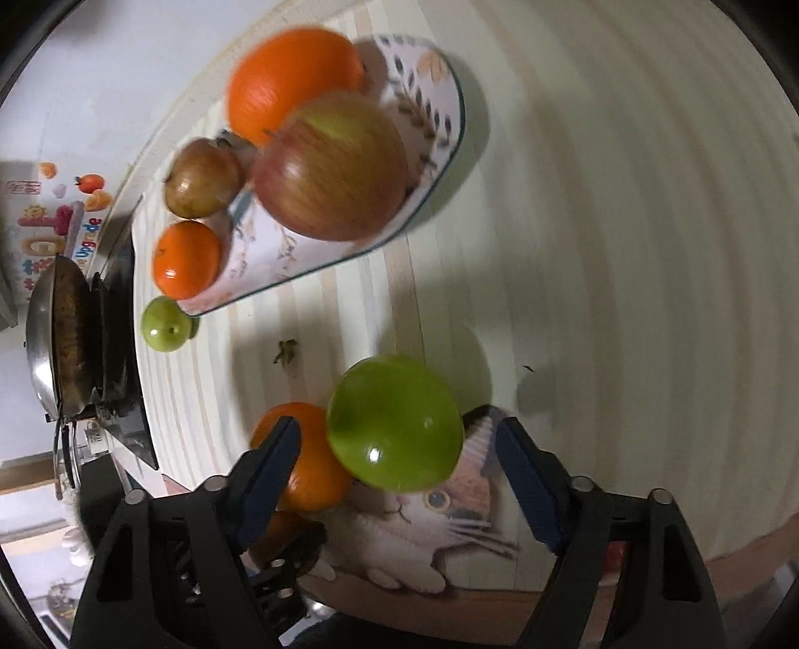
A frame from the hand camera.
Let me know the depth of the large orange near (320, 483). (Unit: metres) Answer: roughly 0.14 m
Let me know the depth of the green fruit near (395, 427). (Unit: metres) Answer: roughly 0.11 m
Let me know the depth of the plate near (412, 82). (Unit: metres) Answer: roughly 0.13 m
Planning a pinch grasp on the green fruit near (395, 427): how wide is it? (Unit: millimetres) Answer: roughly 54 mm
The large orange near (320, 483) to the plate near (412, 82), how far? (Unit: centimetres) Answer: roughly 22 cm
